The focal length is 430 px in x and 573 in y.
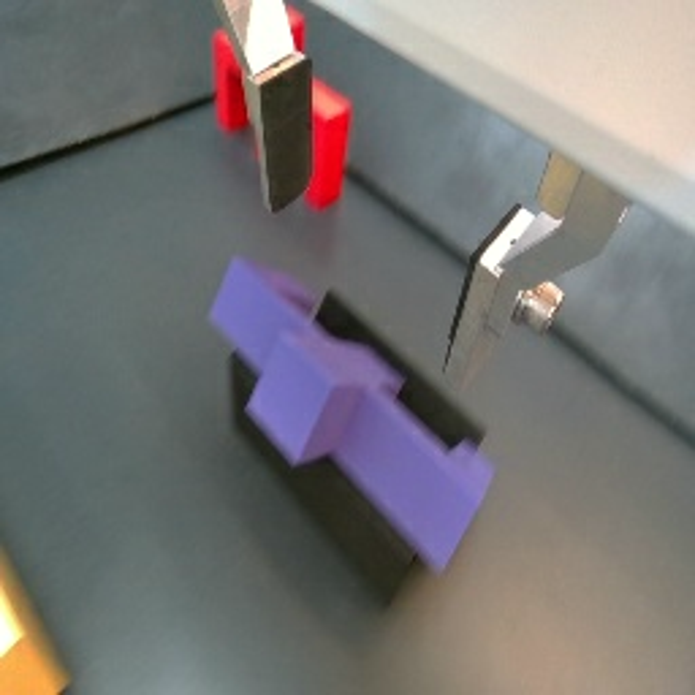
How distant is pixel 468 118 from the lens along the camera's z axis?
39.0 centimetres

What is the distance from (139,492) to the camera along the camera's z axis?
23.0 centimetres

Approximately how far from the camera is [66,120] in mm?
377

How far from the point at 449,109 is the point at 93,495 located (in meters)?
0.37

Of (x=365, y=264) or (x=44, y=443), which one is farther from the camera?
(x=365, y=264)

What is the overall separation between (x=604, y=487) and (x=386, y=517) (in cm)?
17.5

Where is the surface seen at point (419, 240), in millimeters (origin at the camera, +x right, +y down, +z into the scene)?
(75, -77, 396)

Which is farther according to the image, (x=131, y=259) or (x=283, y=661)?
(x=131, y=259)

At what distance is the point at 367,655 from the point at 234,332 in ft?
0.46

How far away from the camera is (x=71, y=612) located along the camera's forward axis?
0.20m

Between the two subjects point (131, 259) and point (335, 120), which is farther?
point (335, 120)

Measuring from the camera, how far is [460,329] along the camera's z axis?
120 millimetres

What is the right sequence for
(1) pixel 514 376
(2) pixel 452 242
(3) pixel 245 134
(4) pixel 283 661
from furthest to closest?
(3) pixel 245 134
(2) pixel 452 242
(1) pixel 514 376
(4) pixel 283 661

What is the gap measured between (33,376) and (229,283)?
13.6cm

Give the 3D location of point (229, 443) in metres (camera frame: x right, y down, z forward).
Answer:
(-0.066, 0.042, 0.255)

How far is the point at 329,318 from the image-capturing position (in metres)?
0.28

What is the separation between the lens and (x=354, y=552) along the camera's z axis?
0.22 metres

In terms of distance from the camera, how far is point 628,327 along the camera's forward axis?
12.92 inches

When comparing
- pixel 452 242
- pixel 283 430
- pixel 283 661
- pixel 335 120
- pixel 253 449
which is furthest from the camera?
pixel 452 242

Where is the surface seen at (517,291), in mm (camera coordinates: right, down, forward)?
(43, -11, 103)

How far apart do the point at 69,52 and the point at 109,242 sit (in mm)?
158

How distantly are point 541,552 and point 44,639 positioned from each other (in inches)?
10.02

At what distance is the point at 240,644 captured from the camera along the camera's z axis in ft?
0.65
